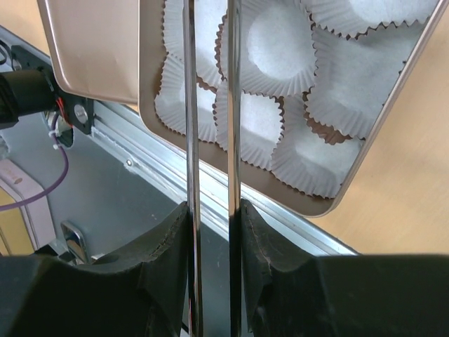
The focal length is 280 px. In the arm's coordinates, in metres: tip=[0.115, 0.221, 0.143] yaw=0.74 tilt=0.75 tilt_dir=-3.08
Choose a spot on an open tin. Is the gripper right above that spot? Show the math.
Open tin: pixel (145, 69)
Going straight down, the gripper lands at: (287, 154)
Error right in the picture ≈ -0.126 m
Error up in the picture ≈ 0.059 m
Picture right, in the arm's axes = (cos(yaw), sin(yaw)) = (cos(0.74), sin(0.74)) = (0.738, 0.674)
Picture up, in the arm's axes = (-sin(yaw), cos(yaw)) = (-0.674, 0.738)
Move = error right × picture right + error up × picture up = -0.126 × (0.738, 0.674) + 0.059 × (-0.674, 0.738) = (-0.133, -0.041) m
New position = tip + move = (0.115, 0.221) + (-0.133, -0.041) = (-0.018, 0.180) m
Distance to move = √((-0.133)² + (-0.041)²) = 0.139 m
Lined up (within 0.02 m)? 0.139 ≥ 0.02, so no
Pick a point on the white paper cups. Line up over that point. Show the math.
White paper cups: pixel (280, 42)
Going straight down, the gripper lands at: (287, 154)
Error right in the picture ≈ -0.010 m
Error up in the picture ≈ 0.080 m
Picture right, in the arm's axes = (cos(yaw), sin(yaw)) = (cos(0.74), sin(0.74)) = (0.738, 0.674)
Picture up, in the arm's axes = (-sin(yaw), cos(yaw)) = (-0.674, 0.738)
Move = error right × picture right + error up × picture up = -0.010 × (0.738, 0.674) + 0.080 × (-0.674, 0.738) = (-0.061, 0.052) m
New position = tip + move = (0.115, 0.221) + (-0.061, 0.052) = (0.054, 0.273) m
Distance to move = √((-0.061)² + 0.052²) = 0.080 m
Already lined up (within 0.02 m)? 0.080 ≥ 0.02, so no
